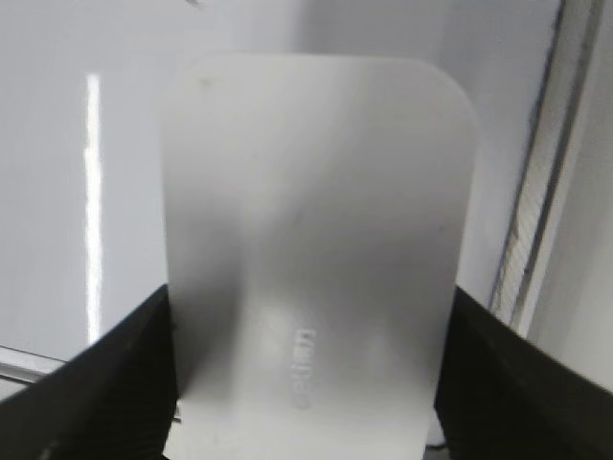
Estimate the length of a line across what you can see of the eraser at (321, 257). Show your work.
Actual span ≈ 6.0 cm
Endpoints: (168, 257), (458, 257)
Span in pixels = 458 − 168 = 290 px
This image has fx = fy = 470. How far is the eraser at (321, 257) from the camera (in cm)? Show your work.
Distance from the camera = focal length × actual span ÷ span in pixels = 470 × 6.0 ÷ 290 = 9.7 cm
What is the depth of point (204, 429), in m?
0.111
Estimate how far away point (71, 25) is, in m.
0.207
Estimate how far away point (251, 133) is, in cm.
8.8
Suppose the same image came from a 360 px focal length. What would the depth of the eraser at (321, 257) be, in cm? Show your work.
Distance from the camera = focal length × actual span ÷ span in pixels = 360 × 6.0 ÷ 290 = 7.4 cm
